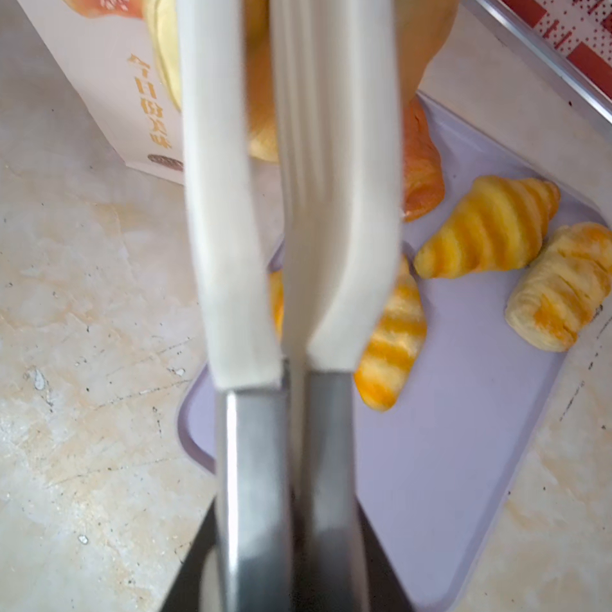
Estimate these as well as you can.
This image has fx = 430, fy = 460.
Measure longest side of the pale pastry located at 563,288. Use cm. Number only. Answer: 11
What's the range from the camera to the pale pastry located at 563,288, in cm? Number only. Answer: 36
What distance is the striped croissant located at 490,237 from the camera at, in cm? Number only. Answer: 37
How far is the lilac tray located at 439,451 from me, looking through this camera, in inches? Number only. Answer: 15
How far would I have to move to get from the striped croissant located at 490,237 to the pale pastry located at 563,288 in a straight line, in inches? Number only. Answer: 3
